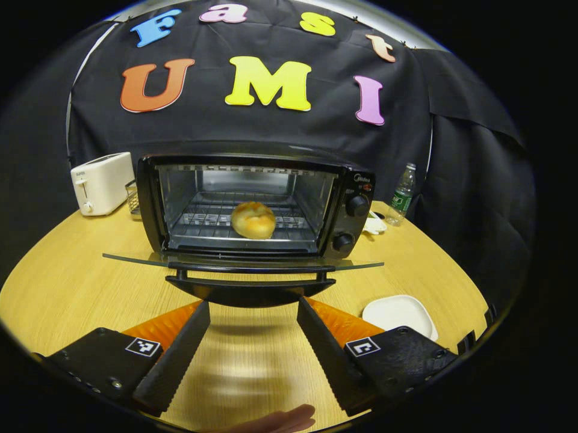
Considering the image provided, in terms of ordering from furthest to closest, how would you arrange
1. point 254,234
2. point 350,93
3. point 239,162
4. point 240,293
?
1. point 350,93
2. point 254,234
3. point 239,162
4. point 240,293

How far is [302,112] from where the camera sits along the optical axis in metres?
0.617

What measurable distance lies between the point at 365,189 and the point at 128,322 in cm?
36.8

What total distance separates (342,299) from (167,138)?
722 millimetres

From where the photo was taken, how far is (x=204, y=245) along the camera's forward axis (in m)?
0.258

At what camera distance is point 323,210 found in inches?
10.83

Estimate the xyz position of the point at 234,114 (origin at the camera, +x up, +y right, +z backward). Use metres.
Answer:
(0.406, -0.173, -0.562)

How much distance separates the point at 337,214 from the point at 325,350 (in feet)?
0.669

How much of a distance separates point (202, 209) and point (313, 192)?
205mm

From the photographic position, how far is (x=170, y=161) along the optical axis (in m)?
0.184

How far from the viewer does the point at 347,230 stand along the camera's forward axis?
27.8 cm

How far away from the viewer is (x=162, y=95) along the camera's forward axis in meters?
0.441

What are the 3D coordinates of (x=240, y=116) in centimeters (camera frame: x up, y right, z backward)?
(39.8, -15.3, -57.0)

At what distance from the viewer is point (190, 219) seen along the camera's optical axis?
0.297 meters

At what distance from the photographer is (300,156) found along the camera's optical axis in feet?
0.757

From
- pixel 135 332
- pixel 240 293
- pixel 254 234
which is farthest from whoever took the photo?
pixel 254 234

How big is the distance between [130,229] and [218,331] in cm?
31.0

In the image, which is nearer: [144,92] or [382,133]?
[144,92]

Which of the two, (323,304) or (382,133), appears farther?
(382,133)

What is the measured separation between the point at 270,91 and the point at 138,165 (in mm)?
602

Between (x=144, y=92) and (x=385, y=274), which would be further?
(x=144, y=92)

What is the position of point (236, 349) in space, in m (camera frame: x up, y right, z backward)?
(-0.164, -0.049, -0.156)

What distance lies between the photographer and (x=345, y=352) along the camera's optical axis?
0.068m
